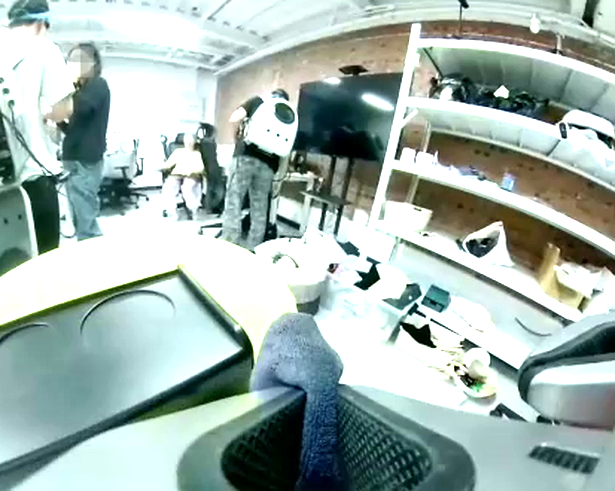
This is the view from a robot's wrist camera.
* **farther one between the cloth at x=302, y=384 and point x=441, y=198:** Point x=441, y=198.
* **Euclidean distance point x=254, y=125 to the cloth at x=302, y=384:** 1.82 m.
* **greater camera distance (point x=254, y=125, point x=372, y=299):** Point x=254, y=125.
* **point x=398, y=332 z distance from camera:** 1.30 m.
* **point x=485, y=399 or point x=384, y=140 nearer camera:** Point x=485, y=399.
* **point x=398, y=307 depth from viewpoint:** 1.18 m.
